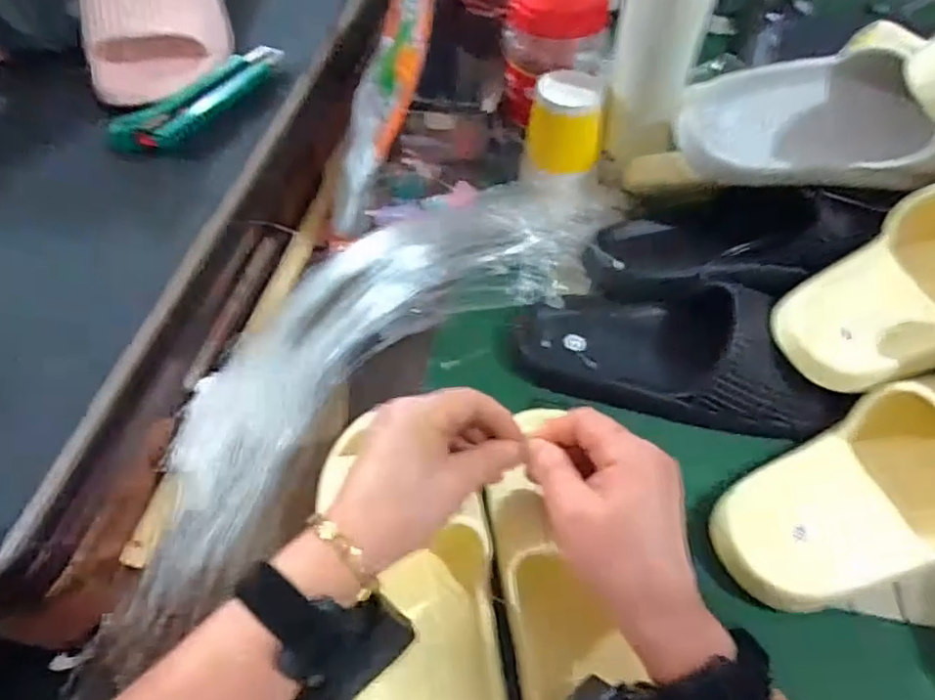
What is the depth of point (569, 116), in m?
0.532
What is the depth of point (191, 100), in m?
0.477
